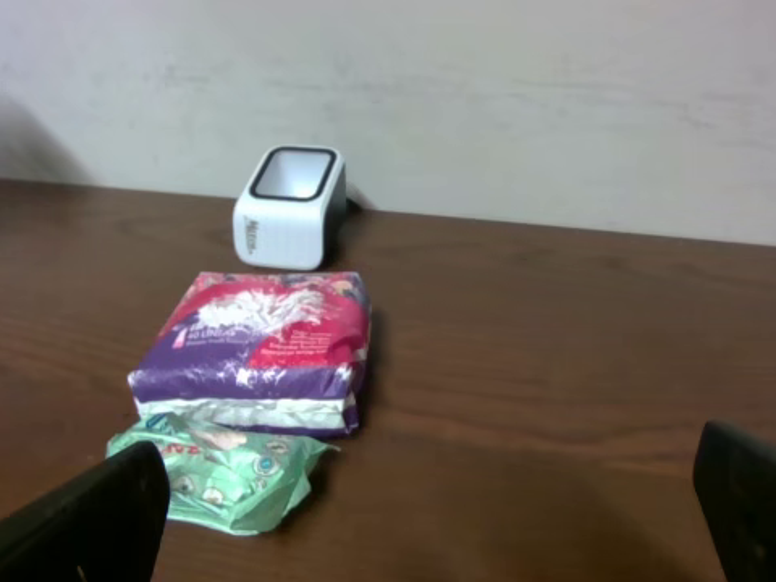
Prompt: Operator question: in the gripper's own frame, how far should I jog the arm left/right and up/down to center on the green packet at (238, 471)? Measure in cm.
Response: left by 9 centimetres / down by 11 centimetres

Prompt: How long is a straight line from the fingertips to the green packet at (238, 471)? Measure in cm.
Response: 19 centimetres

